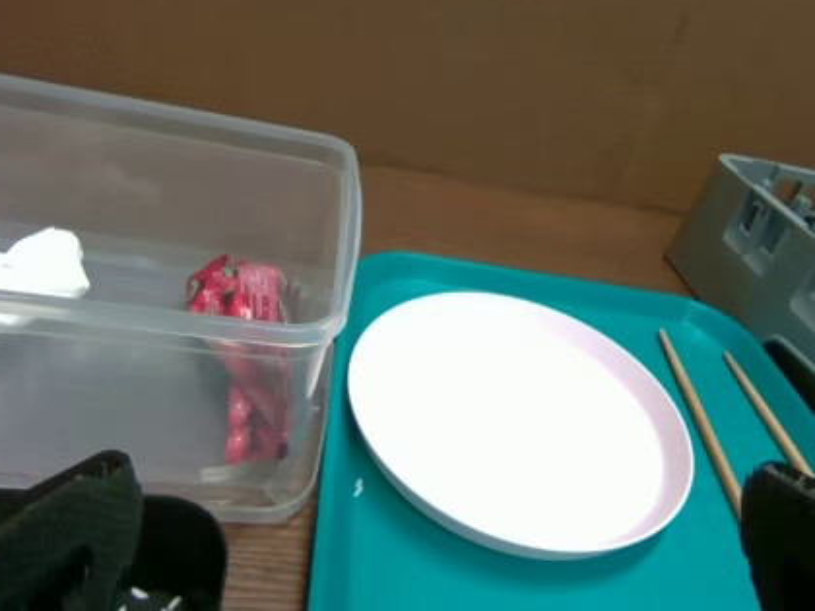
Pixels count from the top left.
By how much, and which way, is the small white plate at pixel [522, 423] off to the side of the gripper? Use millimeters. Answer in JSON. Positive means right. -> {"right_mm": 43}
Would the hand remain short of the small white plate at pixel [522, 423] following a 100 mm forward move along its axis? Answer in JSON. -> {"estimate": true}
